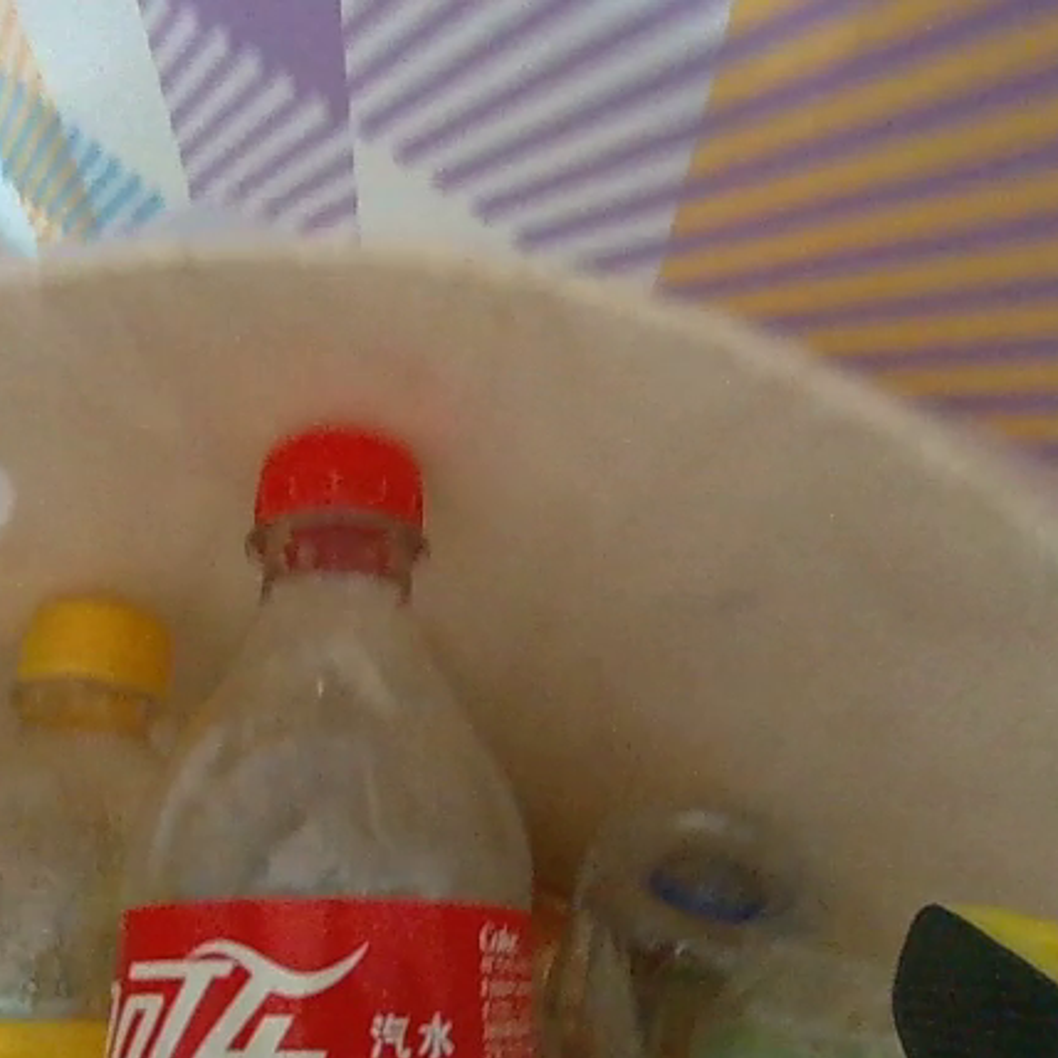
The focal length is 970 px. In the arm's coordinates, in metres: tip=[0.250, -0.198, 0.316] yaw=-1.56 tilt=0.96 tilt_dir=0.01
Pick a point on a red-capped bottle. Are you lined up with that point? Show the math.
Red-capped bottle: at (327, 792)
Going straight down, the gripper lands at: (415, 1007)
Error right in the picture ≈ -0.013 m
Error up in the picture ≈ 0.029 m
Picture right, in the arm's axes = (cos(yaw), sin(yaw)) = (cos(-1.56), sin(-1.56)) = (0.011, -1.000)
Picture up, in the arm's axes = (-sin(yaw), cos(yaw)) = (1.000, 0.011)
Move = error right × picture right + error up × picture up = -0.013 × (0.011, -1.000) + 0.029 × (1.000, 0.011) = (0.029, 0.013) m
Target = tip + move = (0.250, -0.198) + (0.029, 0.013) = (0.279, -0.185) m
Length of the move = √(0.029² + 0.013²) = 0.032 m
Lined up (within 0.02 m)? 0.032 ≥ 0.02, so no
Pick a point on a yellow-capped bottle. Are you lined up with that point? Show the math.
Yellow-capped bottle: at (85, 718)
Going straight down, the gripper lands at: (415, 1007)
Error right in the picture ≈ -0.066 m
Error up in the picture ≈ 0.059 m
Picture right, in the arm's axes = (cos(yaw), sin(yaw)) = (cos(-1.56), sin(-1.56)) = (0.011, -1.000)
Picture up, in the arm's axes = (-sin(yaw), cos(yaw)) = (1.000, 0.011)
Move = error right × picture right + error up × picture up = -0.066 × (0.011, -1.000) + 0.059 × (1.000, 0.011) = (0.058, 0.067) m
Target = tip + move = (0.250, -0.198) + (0.058, 0.067) = (0.308, -0.131) m
Length of the move = √(0.058² + 0.067²) = 0.089 m
Lined up (within 0.02 m)? 0.089 ≥ 0.02, so no
